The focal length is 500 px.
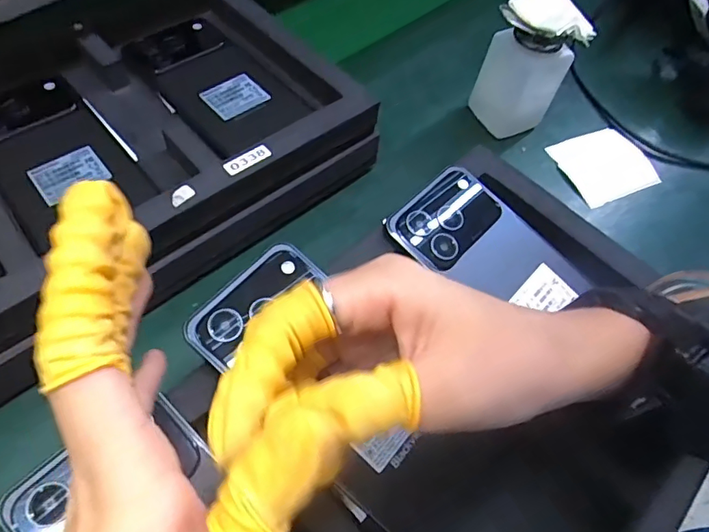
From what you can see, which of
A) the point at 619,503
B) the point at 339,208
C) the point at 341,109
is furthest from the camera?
the point at 339,208

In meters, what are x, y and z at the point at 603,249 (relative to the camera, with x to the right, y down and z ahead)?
(0.161, -0.010, 0.318)

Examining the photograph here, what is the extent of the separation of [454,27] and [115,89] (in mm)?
364

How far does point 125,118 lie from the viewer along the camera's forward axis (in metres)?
0.361

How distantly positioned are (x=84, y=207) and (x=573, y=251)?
0.280 metres

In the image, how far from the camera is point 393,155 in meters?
0.420

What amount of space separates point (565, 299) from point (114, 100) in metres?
0.345

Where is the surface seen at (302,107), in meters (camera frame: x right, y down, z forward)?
(-0.038, -0.117, 0.365)

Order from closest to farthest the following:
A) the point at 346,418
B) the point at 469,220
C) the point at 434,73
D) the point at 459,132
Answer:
the point at 346,418 < the point at 469,220 < the point at 459,132 < the point at 434,73

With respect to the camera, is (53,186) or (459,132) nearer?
(53,186)

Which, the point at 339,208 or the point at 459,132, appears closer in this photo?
the point at 339,208

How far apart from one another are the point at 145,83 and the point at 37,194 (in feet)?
0.398

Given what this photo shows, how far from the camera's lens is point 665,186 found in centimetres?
45.6

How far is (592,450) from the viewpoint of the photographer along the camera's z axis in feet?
0.836

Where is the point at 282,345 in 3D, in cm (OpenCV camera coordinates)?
(-2.1, 2.3, 14.8)

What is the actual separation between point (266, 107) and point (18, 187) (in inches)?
6.59

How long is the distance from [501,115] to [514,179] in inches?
4.45

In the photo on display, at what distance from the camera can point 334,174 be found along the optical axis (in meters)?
0.371

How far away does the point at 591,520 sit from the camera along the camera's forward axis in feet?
0.819

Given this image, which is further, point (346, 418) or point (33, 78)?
point (33, 78)

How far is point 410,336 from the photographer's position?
0.156 meters

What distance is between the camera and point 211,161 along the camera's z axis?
314 millimetres

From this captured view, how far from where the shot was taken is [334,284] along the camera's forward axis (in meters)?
0.154
